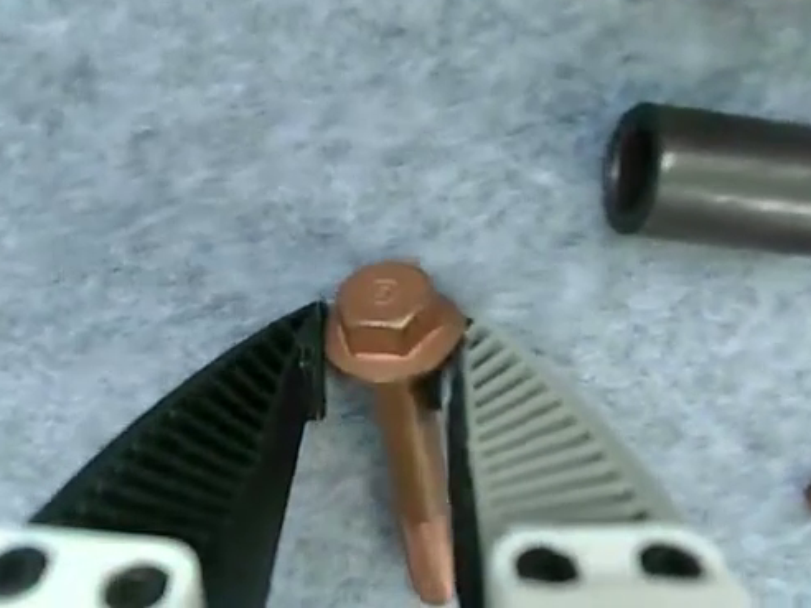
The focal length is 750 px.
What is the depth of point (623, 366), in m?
0.140
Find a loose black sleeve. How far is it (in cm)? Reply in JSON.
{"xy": [747, 185], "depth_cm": 10.9}
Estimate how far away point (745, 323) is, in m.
0.135
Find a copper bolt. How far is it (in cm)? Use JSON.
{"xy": [399, 397], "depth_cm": 11.8}
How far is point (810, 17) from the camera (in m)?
0.116
